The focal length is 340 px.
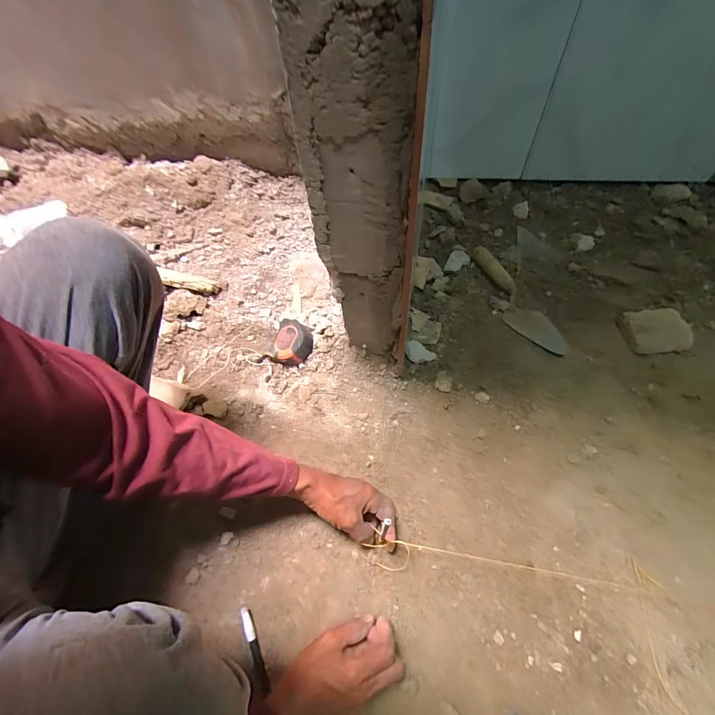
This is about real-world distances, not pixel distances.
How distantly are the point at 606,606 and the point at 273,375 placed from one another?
636mm

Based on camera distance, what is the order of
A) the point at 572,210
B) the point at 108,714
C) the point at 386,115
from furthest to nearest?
the point at 572,210
the point at 386,115
the point at 108,714

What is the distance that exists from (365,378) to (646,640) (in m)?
0.532

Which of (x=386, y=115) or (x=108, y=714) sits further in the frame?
(x=386, y=115)

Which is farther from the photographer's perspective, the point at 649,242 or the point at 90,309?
the point at 649,242

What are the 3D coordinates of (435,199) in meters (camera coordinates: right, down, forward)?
(0.235, -0.474, 1.032)

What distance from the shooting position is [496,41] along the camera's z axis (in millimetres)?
794

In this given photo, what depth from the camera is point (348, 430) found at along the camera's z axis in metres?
0.603

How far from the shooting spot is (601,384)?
661 mm

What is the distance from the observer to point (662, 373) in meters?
0.683

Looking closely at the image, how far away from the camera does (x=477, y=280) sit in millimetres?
827

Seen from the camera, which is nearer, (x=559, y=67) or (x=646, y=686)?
(x=646, y=686)

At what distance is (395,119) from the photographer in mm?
316

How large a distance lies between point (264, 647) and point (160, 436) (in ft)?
1.024

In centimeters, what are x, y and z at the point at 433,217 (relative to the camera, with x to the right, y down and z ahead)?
(21.8, -40.1, 98.9)

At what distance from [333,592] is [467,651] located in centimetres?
19.0

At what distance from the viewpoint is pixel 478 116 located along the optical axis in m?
1.015

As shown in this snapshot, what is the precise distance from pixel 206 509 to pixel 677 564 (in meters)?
0.688

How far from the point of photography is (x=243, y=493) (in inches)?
16.32

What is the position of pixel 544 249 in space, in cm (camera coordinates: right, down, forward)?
(48.2, -27.8, 88.6)

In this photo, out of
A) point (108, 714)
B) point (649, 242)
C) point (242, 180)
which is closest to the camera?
point (108, 714)

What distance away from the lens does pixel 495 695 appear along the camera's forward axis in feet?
1.406

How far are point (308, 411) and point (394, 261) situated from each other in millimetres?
311
